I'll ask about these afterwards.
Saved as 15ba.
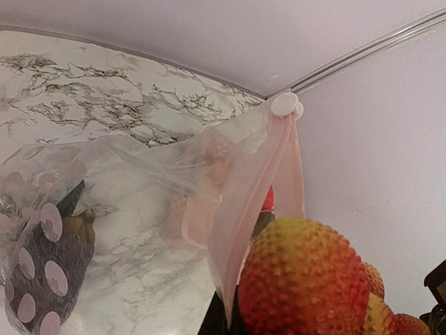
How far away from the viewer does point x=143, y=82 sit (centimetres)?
43.2 cm
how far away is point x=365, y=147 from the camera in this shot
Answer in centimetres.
61.9 cm
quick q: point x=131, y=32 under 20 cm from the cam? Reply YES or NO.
NO
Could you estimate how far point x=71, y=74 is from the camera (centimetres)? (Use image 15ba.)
32.1 cm
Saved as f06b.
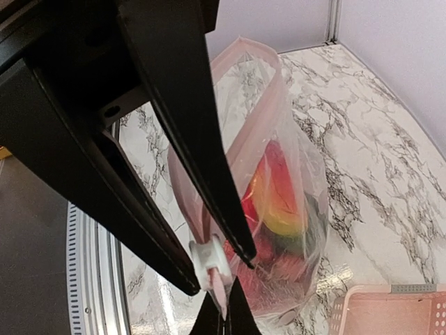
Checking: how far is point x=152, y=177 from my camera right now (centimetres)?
47.7 cm
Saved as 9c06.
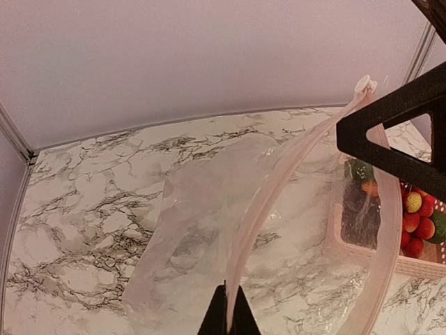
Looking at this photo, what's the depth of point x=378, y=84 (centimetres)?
59.0 cm
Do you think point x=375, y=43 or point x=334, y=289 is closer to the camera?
point x=334, y=289
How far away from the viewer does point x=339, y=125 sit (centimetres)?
10.3 cm
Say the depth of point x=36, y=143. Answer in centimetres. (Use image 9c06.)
51.7 cm
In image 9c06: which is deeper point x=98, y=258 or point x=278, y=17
point x=278, y=17
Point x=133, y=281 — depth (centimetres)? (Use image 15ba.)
30.8 cm
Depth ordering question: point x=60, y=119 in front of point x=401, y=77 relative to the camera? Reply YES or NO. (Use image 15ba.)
YES
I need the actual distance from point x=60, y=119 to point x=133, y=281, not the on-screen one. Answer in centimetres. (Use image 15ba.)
27.1 cm
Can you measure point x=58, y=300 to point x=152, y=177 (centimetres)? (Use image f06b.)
32.9 cm
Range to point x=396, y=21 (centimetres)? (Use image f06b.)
40.3 cm
